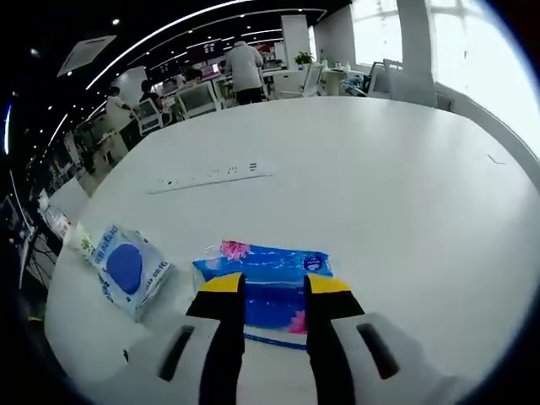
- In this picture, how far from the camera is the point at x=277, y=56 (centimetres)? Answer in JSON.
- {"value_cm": 379.9}
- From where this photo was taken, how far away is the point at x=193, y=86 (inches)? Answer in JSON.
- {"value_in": 64.2}
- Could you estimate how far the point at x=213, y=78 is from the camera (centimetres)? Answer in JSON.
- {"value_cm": 235.2}
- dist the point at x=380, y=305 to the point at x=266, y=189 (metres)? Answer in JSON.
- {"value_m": 0.270}
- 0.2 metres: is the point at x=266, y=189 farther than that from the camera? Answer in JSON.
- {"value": true}
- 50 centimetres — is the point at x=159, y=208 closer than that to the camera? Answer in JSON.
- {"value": true}
